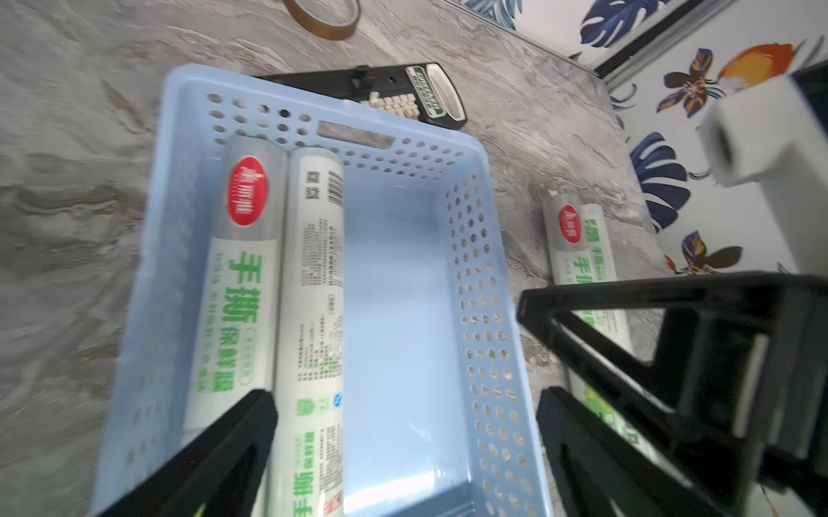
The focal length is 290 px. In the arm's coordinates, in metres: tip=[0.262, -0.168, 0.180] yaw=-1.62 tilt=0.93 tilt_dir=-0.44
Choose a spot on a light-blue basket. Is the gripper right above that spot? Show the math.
Light-blue basket: pixel (441, 429)
Spot straight below the gripper: (322, 384)
Gap right in the image ≈ 0.122 m
Gap up in the image ≈ -0.041 m
Image right, in the arm's axes = (cos(yaw), sin(yaw)) = (cos(-1.62), sin(-1.62)) = (-0.049, -0.999)
Image up, in the arm's axes = (-sin(yaw), cos(yaw)) = (0.999, -0.049)
Move = gap right × image right + gap up × image up = 0.122 × (-0.049, -0.999) + (-0.041) × (0.999, -0.049) = (-0.047, -0.120) m
Target = tip + move = (0.262, -0.168) + (-0.047, -0.120) = (0.215, -0.288) m
Distance to move = √((-0.047)² + (-0.120)²) = 0.129 m
Lined up (within 0.02 m)? 0.129 ≥ 0.02, so no
